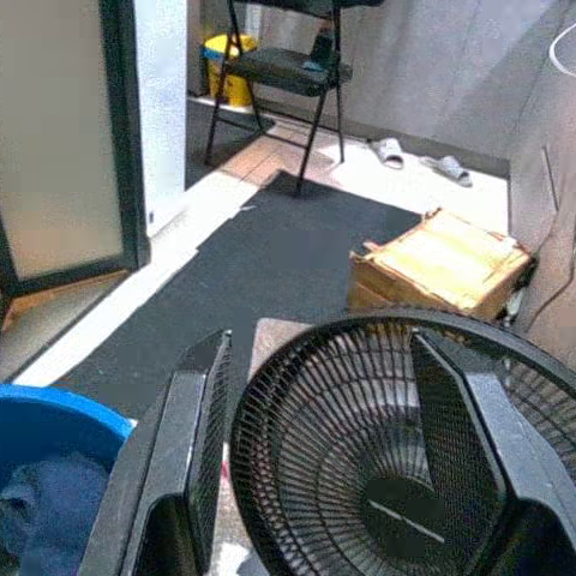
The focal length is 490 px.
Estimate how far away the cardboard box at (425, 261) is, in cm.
116.0
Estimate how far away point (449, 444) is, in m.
0.088
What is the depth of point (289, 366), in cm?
40.2
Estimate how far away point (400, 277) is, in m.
1.077
